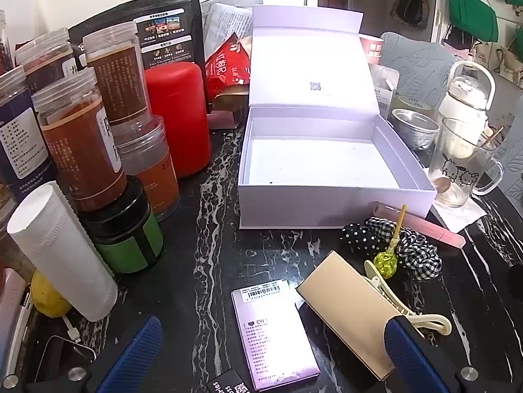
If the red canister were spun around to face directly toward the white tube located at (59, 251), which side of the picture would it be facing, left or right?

left

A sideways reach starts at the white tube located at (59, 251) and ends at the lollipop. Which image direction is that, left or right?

right

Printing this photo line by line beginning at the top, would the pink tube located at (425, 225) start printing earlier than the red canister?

no

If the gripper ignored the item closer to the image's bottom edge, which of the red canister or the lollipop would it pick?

the red canister

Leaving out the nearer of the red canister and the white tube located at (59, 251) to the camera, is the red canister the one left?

yes

